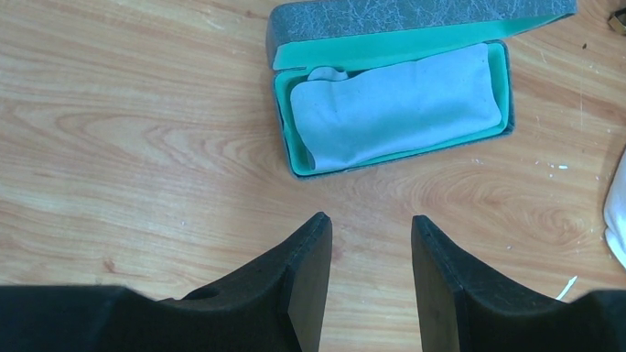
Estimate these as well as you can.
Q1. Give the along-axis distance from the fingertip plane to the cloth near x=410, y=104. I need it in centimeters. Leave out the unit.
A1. 11.8

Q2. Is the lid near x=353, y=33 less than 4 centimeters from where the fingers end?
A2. No.

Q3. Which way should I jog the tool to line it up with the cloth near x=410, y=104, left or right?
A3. right

